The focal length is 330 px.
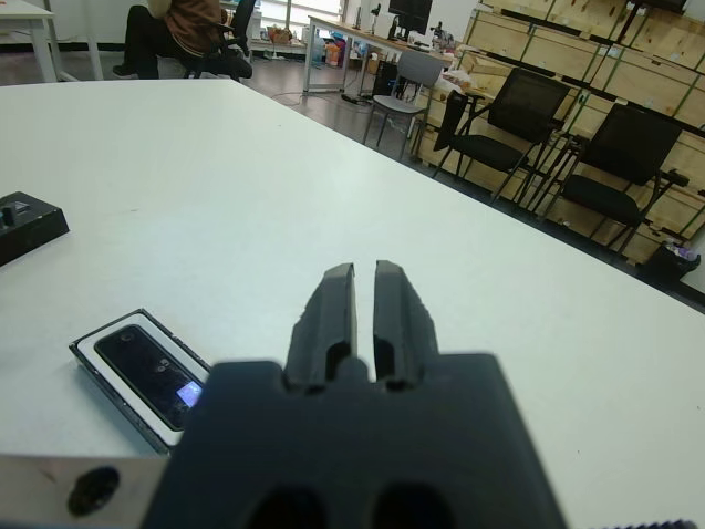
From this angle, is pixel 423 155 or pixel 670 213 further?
pixel 423 155

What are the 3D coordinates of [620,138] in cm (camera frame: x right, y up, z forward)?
(174.3, 81.9, 210.6)

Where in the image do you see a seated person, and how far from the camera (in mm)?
(179, 27), 2422 mm

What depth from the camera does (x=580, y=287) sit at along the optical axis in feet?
1.464

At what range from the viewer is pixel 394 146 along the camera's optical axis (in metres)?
3.260

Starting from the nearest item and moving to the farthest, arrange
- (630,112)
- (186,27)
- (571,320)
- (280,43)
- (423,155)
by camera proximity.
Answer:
(571,320)
(630,112)
(186,27)
(423,155)
(280,43)

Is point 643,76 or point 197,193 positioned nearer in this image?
point 197,193

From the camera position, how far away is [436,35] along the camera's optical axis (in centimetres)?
388.1

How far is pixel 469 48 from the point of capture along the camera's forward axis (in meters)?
3.059

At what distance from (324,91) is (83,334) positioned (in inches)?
184.58

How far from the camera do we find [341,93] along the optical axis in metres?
4.362

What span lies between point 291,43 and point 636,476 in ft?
18.568

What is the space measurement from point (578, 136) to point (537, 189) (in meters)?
0.427

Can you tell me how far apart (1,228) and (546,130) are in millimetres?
2833

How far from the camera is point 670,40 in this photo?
2026 millimetres

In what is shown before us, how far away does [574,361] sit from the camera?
32.8 cm

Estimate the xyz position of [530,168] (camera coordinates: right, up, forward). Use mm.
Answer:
(1335, 716, 2460)

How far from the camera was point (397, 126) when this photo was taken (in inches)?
138.75
